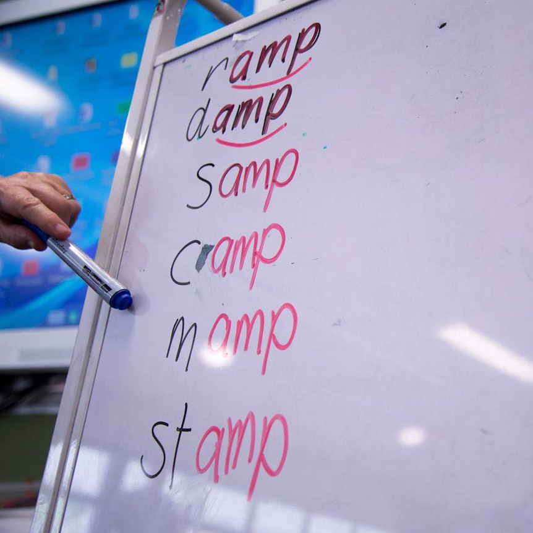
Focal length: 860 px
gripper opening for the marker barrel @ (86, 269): 1.7cm
